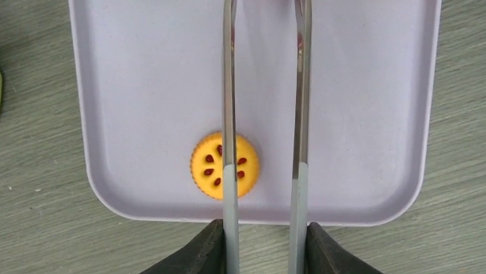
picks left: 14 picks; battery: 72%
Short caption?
Gripper reaching over a pale tray
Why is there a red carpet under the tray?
It isn't a red carpet; the tray sits on a greyish wood-grain surface.
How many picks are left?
There are 14 picks left.
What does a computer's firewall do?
Filters network traffic
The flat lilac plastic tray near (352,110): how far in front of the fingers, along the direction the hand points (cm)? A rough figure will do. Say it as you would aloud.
Ten centimetres
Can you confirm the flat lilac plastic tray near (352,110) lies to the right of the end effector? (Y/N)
Y
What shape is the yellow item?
Round, with a scalloped edge
